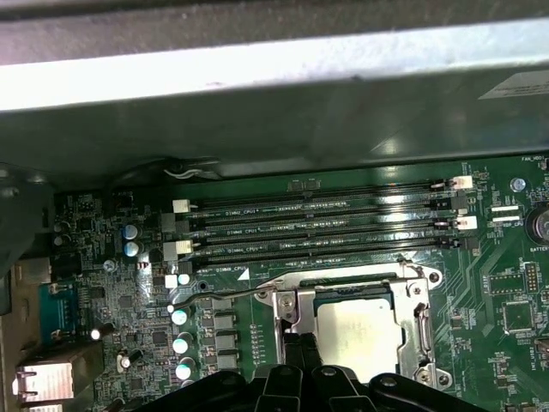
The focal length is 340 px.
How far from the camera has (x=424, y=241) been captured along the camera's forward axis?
0.600 feet

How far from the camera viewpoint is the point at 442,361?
0.183 m

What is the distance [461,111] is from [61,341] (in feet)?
0.687

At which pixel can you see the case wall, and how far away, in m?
(257, 69), 0.038 m

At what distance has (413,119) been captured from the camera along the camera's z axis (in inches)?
4.26

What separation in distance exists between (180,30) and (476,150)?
18.4 cm

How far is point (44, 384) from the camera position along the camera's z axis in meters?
0.154

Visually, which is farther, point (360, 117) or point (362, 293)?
point (362, 293)

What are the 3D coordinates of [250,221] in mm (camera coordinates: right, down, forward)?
(-13, 6, 184)

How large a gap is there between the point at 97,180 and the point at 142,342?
90 millimetres

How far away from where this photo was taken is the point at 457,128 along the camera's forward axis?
0.122m

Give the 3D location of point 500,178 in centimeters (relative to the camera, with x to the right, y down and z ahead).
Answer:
(12.5, -1.7, 18.7)

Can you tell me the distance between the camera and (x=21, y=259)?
0.160 m

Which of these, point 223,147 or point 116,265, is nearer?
point 223,147

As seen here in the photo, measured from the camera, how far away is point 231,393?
99 mm

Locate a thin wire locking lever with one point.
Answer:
[225, 294]

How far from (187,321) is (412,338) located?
0.120 m

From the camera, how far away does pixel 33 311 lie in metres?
0.167

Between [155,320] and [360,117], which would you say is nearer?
[360,117]

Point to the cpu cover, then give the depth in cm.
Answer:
(291, 315), 18.0 cm
